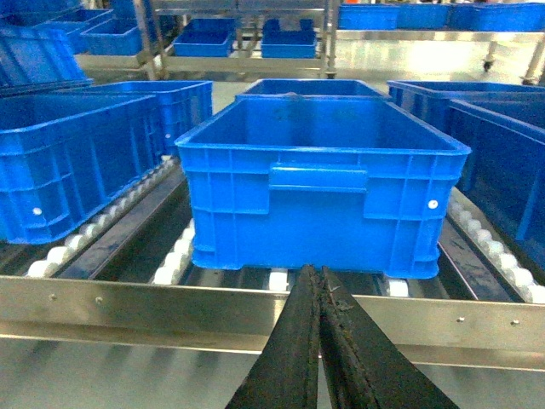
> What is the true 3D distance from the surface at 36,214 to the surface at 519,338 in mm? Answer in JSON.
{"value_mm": 621}
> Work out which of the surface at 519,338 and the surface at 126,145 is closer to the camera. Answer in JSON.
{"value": "surface at 519,338"}
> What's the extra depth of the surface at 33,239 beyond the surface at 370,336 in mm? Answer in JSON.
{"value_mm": 399}
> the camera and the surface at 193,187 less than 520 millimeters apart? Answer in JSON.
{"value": true}
